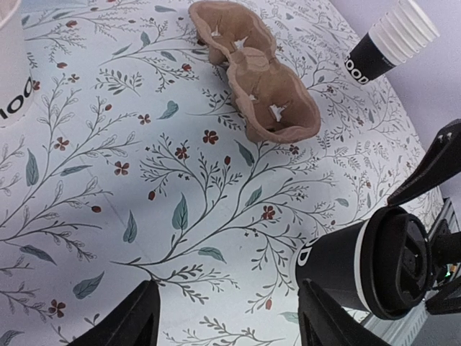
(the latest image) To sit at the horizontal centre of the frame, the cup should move left.
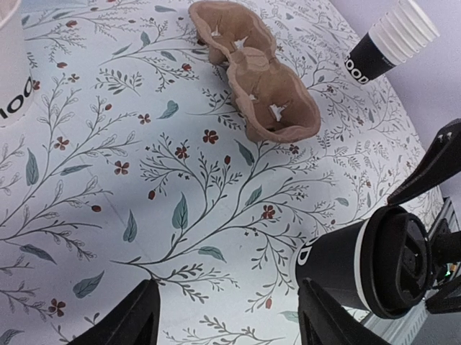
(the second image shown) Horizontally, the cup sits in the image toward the right.
